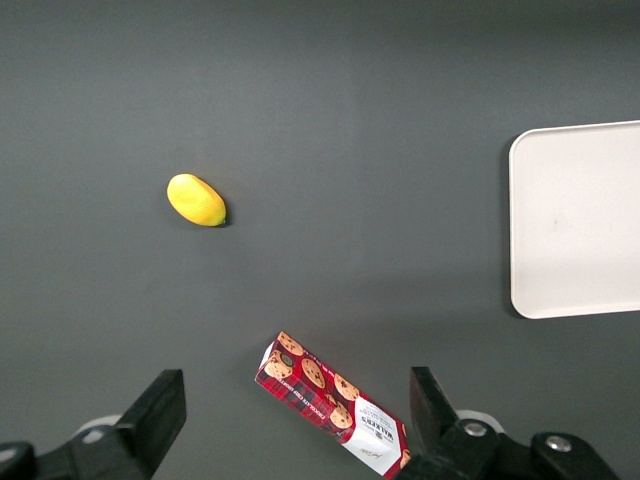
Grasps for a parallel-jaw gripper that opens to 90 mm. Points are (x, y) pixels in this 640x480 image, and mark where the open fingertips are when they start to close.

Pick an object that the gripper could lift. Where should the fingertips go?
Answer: [[185, 222], [215, 180]]

